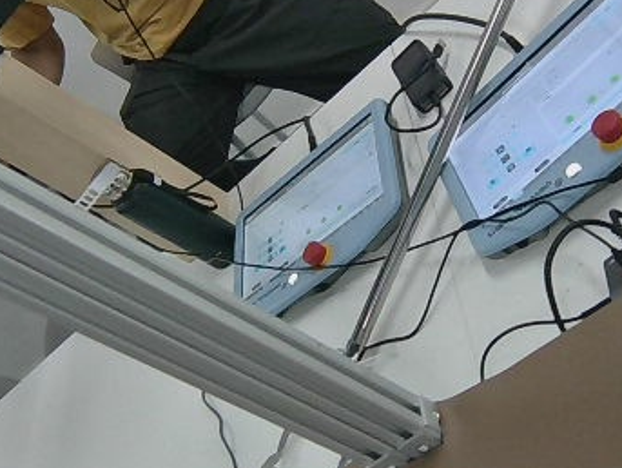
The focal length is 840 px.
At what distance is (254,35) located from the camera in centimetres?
149.9

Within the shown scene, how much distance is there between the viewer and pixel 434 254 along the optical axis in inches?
34.96

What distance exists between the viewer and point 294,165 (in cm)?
120.6

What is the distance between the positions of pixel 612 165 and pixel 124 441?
2.660ft

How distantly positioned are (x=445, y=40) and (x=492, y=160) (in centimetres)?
28.6

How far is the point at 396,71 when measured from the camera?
3.609ft

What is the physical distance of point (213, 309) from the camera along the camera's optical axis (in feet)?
1.649

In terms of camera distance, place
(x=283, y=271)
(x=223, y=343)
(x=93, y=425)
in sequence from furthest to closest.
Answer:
1. (x=93, y=425)
2. (x=283, y=271)
3. (x=223, y=343)

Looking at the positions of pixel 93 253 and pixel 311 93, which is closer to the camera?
pixel 93 253

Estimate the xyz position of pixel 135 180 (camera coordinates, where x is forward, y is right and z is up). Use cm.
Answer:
(115.4, -23.7, 7.3)

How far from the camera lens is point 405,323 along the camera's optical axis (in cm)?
87.7

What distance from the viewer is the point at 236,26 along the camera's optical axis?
4.945ft

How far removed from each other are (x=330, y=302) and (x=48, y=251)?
1.896 ft

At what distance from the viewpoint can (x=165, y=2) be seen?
149.9 centimetres

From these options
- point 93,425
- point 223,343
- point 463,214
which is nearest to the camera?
point 223,343

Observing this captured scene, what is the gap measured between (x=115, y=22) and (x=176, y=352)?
45.25 inches

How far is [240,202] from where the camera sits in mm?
1269

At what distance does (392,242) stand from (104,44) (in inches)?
38.34

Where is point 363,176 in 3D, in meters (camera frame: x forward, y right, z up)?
(1.024, 0.065, 0.070)

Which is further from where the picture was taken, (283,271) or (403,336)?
(283,271)

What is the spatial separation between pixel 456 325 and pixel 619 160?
223mm

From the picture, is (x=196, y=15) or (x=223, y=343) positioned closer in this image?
(x=223, y=343)

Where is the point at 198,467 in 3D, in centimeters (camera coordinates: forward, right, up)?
(104.3, -13.6, -28.5)
